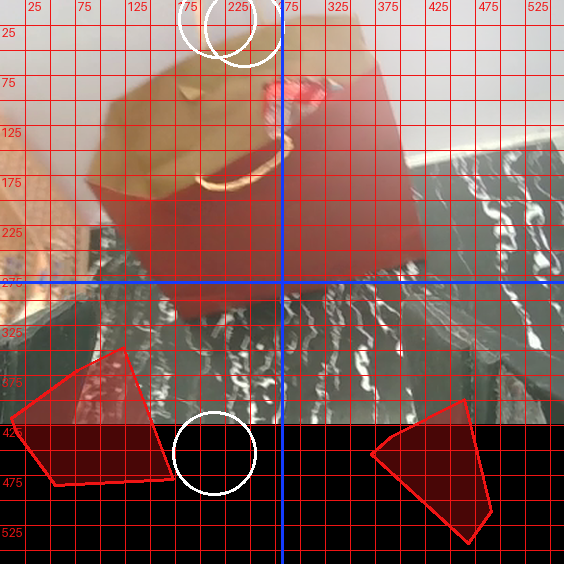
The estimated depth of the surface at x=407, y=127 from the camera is 0.755 m.
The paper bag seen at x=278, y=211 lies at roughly 0.523 m from the camera.
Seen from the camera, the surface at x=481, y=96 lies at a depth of 0.719 m.
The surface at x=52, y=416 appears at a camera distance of 0.117 m.
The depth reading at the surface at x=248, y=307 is 0.671 m.
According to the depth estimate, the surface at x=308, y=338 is 0.618 m from the camera.
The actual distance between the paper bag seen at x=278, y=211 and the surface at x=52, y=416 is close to 0.412 m.
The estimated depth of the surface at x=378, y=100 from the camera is 0.487 m.
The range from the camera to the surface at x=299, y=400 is 0.569 m.
